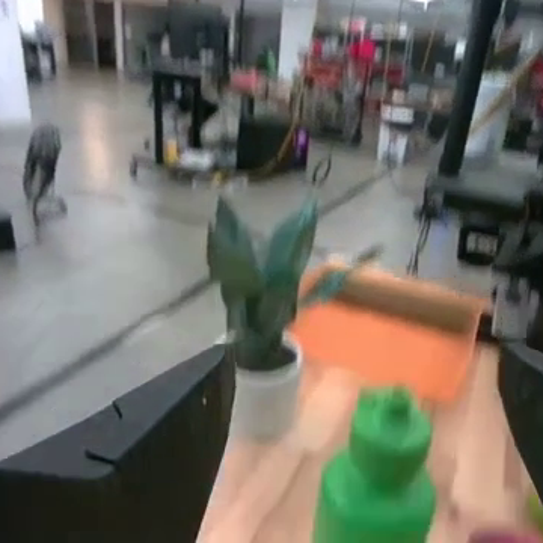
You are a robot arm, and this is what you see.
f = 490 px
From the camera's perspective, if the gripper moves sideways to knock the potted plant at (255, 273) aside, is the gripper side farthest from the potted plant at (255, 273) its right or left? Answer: right
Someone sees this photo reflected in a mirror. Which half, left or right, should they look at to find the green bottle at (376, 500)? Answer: left
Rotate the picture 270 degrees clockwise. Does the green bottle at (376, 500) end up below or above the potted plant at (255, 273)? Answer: above
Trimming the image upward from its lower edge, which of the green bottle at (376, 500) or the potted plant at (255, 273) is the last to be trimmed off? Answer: the potted plant
